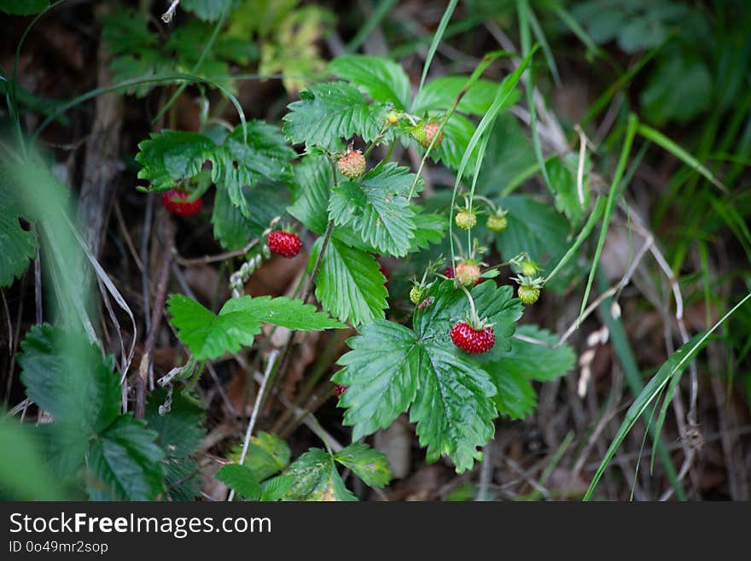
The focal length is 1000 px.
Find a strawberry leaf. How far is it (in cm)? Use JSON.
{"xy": [428, 373], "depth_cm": 28.5}
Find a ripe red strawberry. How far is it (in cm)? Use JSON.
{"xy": [473, 337], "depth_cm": 27.7}
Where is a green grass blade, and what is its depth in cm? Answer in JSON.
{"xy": [485, 129], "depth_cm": 30.8}
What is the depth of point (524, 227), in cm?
36.7
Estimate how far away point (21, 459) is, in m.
0.259
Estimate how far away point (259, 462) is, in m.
0.314
